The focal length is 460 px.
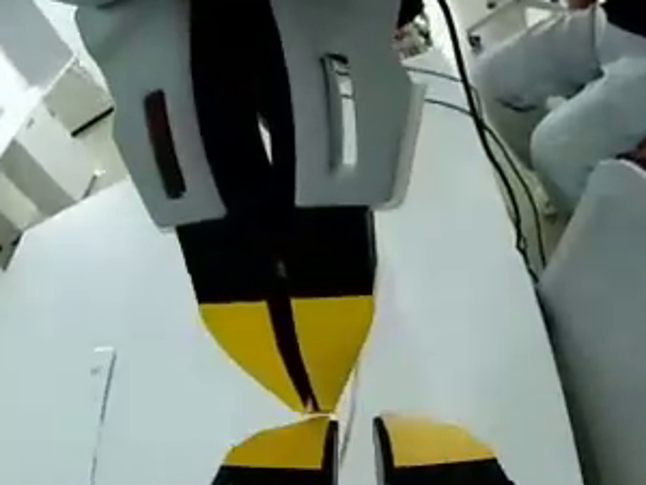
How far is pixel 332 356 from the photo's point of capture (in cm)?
12.6

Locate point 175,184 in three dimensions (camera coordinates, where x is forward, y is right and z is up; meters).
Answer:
(0.115, -0.039, 0.015)

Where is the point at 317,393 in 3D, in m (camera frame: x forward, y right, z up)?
(0.134, -0.002, -0.046)

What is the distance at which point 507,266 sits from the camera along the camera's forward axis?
43.7 centimetres

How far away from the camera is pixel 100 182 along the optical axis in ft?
10.10

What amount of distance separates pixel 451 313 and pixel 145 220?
2.000 feet

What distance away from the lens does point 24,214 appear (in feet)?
10.24

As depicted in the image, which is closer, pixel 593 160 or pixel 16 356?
pixel 593 160

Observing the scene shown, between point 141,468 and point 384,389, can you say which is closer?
point 384,389

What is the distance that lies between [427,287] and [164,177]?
0.39m

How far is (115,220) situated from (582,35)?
42.48 inches

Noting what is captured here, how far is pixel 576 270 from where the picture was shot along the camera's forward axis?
345 millimetres

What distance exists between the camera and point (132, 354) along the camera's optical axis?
2.018 feet

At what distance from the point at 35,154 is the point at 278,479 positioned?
3.51 meters

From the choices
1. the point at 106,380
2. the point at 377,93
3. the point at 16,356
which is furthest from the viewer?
the point at 16,356

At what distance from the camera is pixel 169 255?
714mm

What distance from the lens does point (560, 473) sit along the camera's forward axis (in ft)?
0.98

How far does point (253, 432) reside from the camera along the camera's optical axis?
17.99 inches

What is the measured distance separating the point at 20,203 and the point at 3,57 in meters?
1.80

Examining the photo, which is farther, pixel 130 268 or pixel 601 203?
pixel 130 268

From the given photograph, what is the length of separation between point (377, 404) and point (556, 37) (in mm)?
869

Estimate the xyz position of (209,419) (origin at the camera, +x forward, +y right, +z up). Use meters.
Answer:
(0.490, -0.132, -0.205)

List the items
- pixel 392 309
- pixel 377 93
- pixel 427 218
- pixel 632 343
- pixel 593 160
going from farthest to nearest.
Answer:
pixel 593 160
pixel 427 218
pixel 392 309
pixel 632 343
pixel 377 93
